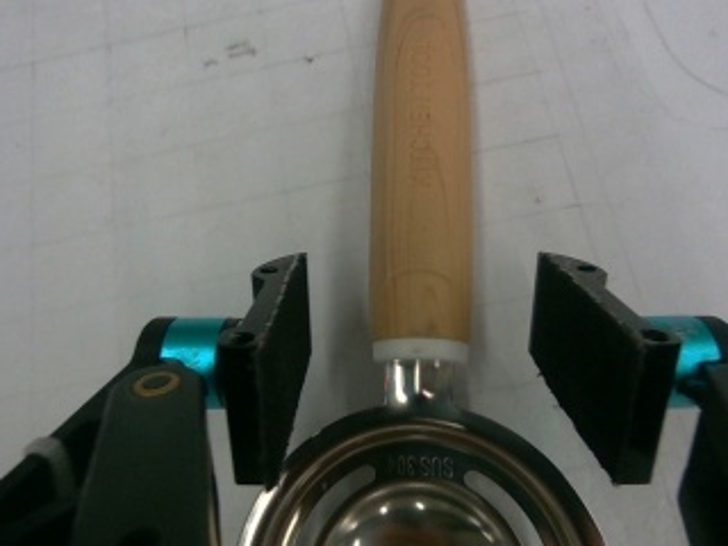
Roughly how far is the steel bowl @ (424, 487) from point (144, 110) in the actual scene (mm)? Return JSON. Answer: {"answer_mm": 125}
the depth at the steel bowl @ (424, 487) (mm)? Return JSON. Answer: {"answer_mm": 75}
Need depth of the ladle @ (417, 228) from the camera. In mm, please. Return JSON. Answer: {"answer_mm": 103}
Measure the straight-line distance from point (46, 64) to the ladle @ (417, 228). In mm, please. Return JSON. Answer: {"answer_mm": 128}
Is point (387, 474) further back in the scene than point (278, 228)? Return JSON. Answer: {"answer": false}
